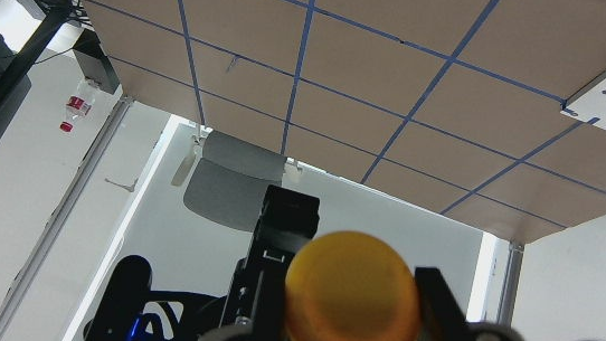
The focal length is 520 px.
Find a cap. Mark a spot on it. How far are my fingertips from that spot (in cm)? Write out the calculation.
Where the fingertips would meet: at (350, 299), depth ≈ 16.0 cm
Cap: at (350, 302), depth ≈ 13.6 cm
Ahead = object depth - fingertip depth = 13.6 - 16.0 = -2.4 cm
Right of the fingertips ≈ -0.2 cm
Down from the fingertips ≈ -0.8 cm
Total distance = √(ahead² + right² + down²) = √((-2.4)² + (-0.2)² + (-0.8)²) = 2.5 cm
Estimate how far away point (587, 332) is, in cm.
229.0
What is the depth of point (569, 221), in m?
1.227
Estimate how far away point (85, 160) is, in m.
1.395
